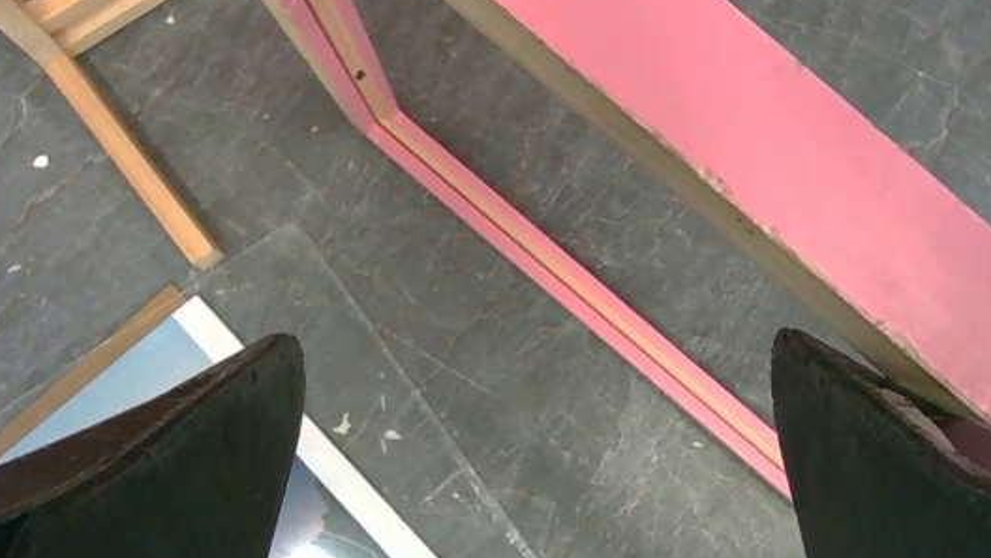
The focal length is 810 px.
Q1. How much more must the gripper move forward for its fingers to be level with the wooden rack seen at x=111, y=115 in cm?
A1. 22.3

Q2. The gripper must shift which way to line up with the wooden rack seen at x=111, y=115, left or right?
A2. left

